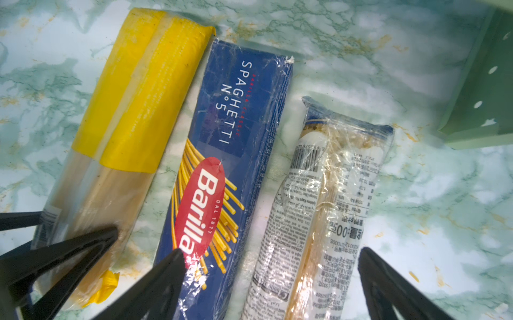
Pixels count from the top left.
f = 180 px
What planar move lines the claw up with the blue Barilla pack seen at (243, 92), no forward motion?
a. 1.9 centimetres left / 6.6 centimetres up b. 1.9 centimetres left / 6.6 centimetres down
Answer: a
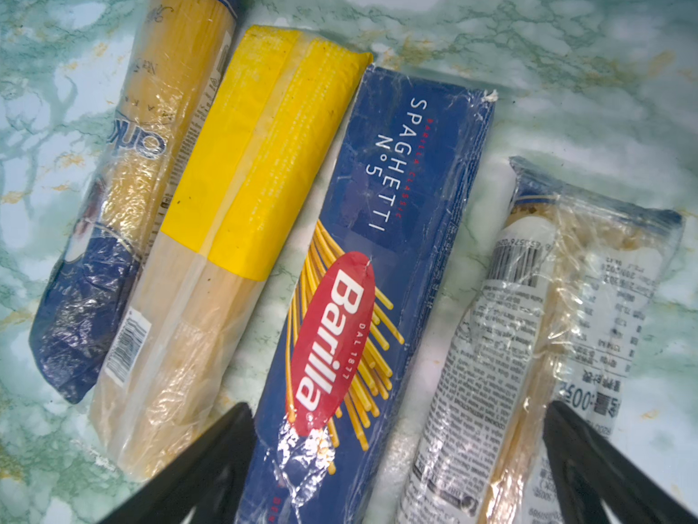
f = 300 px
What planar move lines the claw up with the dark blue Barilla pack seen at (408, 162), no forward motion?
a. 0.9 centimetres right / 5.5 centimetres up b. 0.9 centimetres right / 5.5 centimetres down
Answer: a
